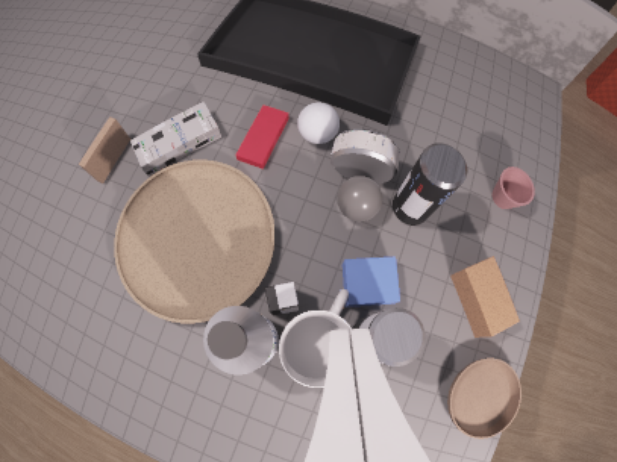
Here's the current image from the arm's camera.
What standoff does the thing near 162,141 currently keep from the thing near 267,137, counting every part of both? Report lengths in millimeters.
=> 37 mm.
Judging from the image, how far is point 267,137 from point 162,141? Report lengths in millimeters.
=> 144 mm.
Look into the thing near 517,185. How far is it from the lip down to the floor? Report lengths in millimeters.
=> 42 mm.
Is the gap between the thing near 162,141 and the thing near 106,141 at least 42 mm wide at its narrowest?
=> No.
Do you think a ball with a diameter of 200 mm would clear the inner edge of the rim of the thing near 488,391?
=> No.
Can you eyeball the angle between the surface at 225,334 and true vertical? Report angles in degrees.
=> 90°.
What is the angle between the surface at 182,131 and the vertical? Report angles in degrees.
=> 90°.
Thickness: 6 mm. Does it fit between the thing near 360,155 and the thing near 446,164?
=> Yes.
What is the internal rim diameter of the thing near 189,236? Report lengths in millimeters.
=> 206 mm.
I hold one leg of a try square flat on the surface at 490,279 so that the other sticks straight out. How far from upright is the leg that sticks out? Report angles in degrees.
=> 0°.
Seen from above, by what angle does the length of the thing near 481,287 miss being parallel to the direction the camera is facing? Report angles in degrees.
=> 25°.
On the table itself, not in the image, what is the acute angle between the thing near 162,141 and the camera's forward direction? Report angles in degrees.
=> 56°.
